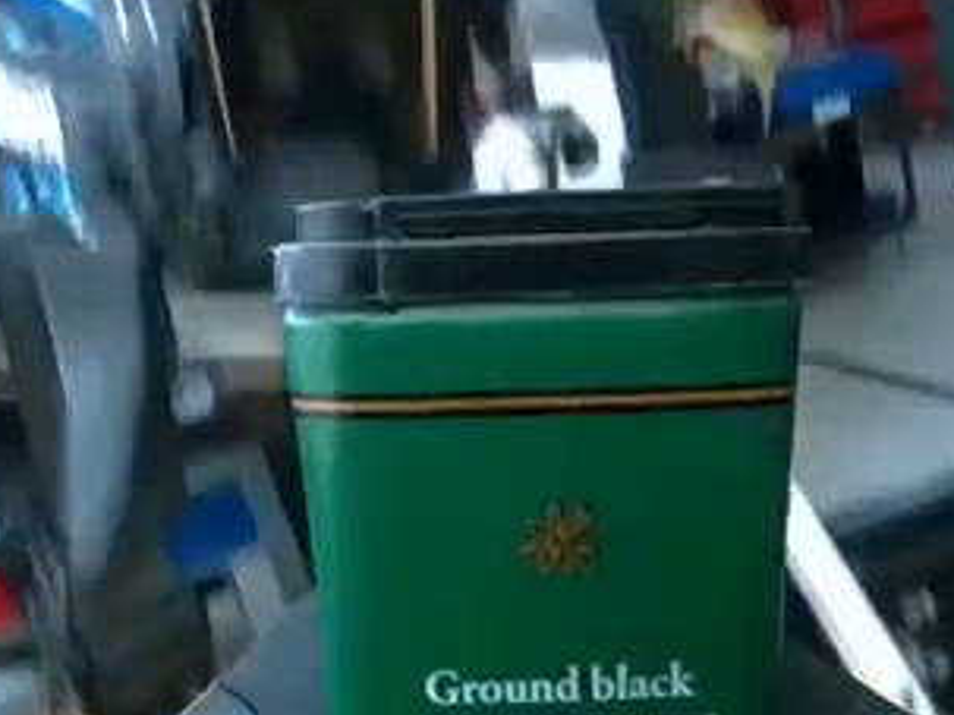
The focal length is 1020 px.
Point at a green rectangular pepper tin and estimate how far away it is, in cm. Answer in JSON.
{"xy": [543, 603], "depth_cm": 6.0}
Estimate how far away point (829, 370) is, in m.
3.562
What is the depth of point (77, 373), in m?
0.177
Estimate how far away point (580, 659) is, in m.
0.060
